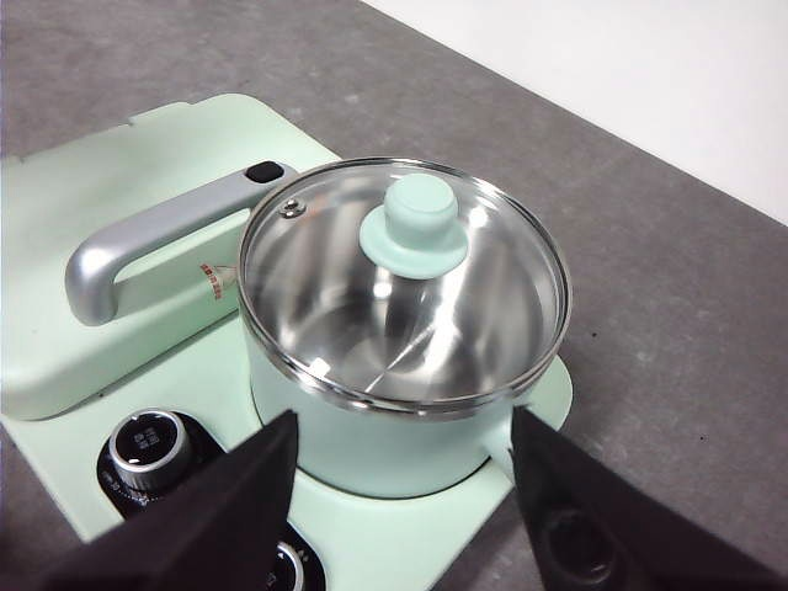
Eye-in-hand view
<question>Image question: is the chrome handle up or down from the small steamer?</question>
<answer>up</answer>
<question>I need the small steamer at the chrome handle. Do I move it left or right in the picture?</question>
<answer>left</answer>
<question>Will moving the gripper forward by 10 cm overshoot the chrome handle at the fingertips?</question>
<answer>no</answer>
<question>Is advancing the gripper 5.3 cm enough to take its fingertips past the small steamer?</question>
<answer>no</answer>
